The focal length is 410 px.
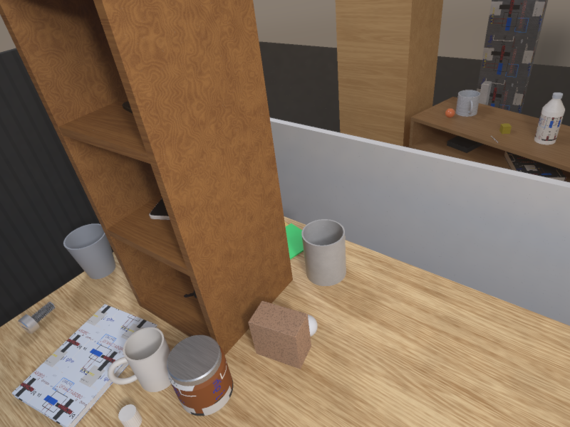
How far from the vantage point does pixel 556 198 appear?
2.753ft

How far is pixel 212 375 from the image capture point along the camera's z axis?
60.6 cm

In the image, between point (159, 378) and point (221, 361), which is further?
point (159, 378)

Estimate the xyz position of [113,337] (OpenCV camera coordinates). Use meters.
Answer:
(-0.325, 0.236, 0.775)

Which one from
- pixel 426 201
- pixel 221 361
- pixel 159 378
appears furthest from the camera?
pixel 426 201

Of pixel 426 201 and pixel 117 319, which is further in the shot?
pixel 426 201

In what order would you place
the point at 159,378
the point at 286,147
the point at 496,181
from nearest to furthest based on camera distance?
the point at 159,378
the point at 496,181
the point at 286,147

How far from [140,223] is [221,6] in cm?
39.2

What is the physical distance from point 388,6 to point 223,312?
1595 mm

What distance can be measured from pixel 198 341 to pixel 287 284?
0.837ft

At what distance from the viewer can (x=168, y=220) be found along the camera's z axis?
2.366 feet

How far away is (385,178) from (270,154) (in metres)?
0.503

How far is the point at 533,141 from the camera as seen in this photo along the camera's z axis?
5.109 ft

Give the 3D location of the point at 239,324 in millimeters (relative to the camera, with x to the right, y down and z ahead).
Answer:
(-83, 200, 740)

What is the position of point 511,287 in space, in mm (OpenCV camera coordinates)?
(564, 186, 1021)

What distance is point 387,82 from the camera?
1.940 m

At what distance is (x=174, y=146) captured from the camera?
511 mm

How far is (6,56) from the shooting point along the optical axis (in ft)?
3.179

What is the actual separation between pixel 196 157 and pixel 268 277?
0.318 metres

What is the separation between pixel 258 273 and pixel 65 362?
0.384 m

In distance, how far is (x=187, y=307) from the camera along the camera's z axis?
81.5 centimetres

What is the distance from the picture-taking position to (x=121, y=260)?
76.6 centimetres
